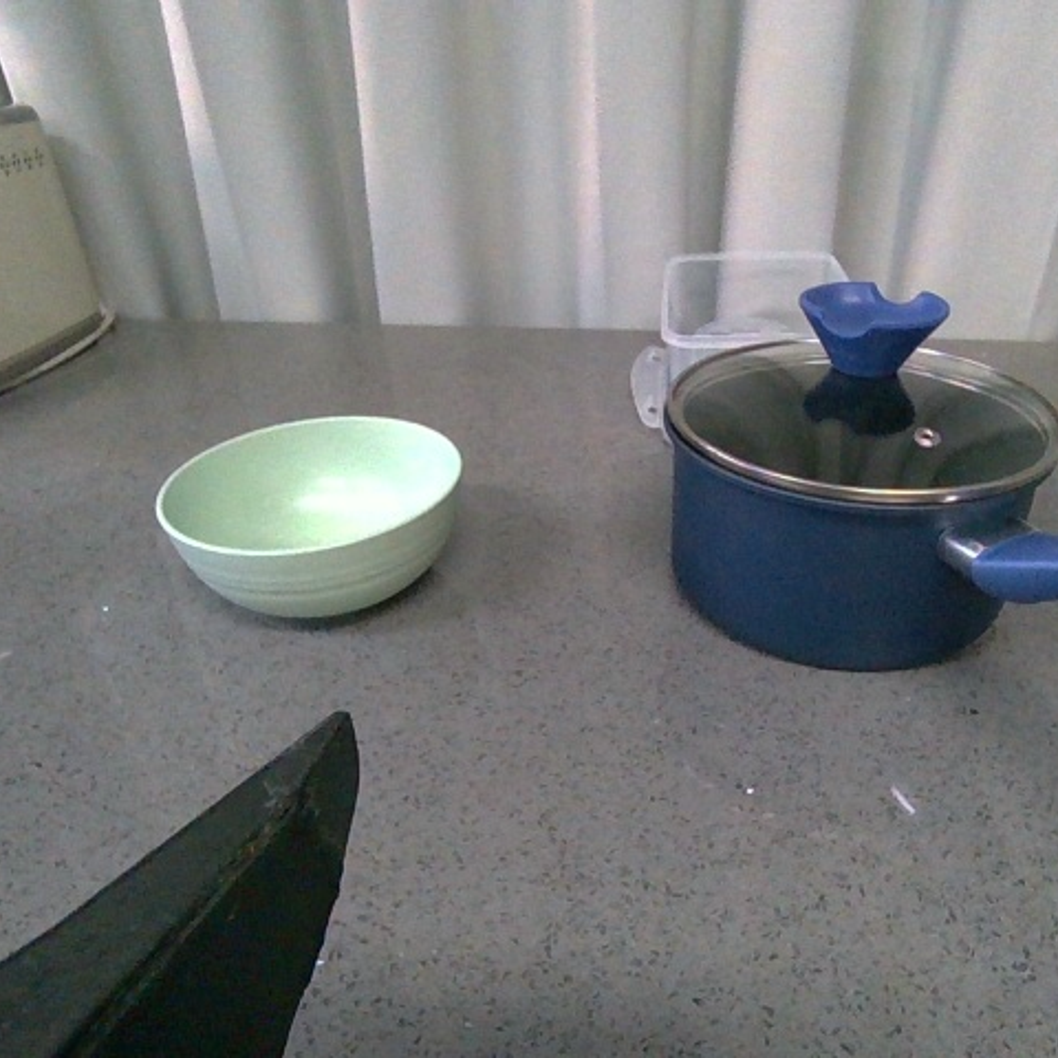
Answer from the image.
Q1. what depth is the green bowl at
(Unit: m)
A1. 0.456

Q2. Looking at the picture, what's the actual width of the green bowl, in m?
A2. 0.125

